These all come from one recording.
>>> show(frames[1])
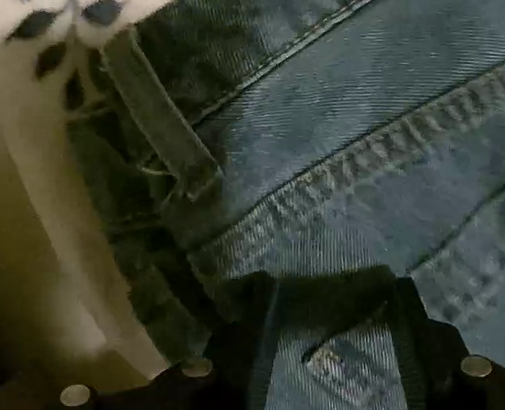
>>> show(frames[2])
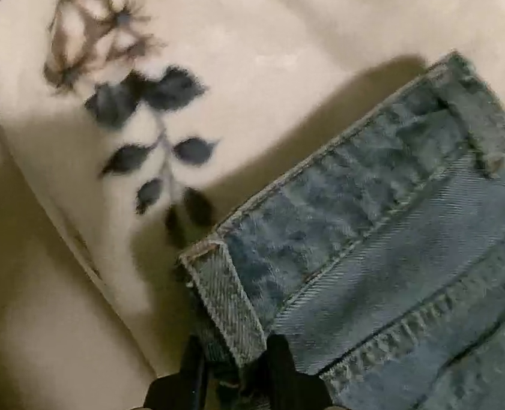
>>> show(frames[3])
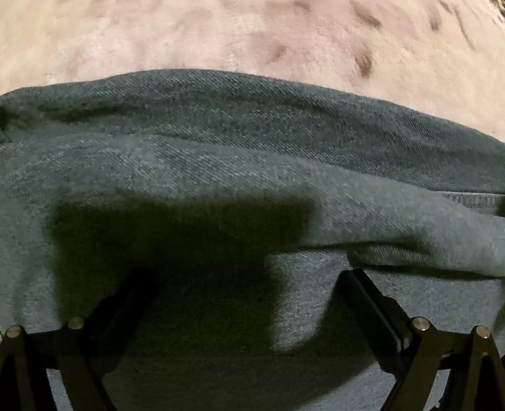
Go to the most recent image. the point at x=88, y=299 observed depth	11.2 centimetres
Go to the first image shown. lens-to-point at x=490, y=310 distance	12.0 centimetres
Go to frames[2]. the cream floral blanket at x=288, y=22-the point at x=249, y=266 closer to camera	the point at x=249, y=266
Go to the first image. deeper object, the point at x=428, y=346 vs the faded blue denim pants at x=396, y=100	the faded blue denim pants at x=396, y=100
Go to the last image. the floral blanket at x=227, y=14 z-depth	13.7 centimetres
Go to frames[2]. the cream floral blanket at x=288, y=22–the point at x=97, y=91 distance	9.1 centimetres
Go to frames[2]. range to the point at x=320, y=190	13.7 centimetres
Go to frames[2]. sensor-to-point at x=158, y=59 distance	14.8 centimetres
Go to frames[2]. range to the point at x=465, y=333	14.9 centimetres
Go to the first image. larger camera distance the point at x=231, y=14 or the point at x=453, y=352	the point at x=231, y=14
